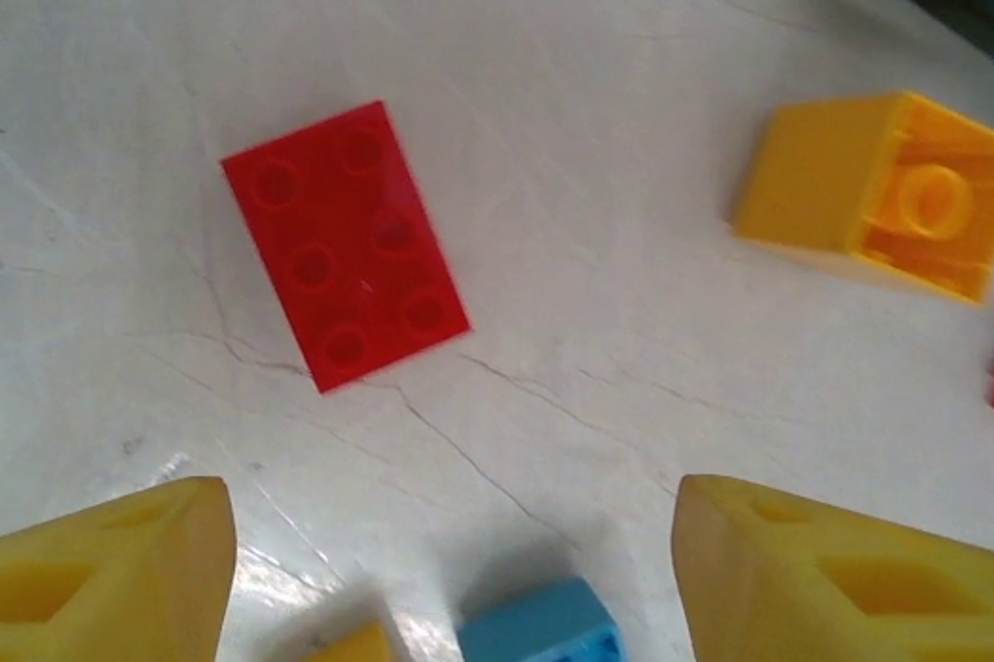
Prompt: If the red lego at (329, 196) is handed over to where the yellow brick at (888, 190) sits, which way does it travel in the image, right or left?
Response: right

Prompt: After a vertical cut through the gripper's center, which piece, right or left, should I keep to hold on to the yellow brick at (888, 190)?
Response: right

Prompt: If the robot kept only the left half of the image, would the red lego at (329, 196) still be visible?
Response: yes

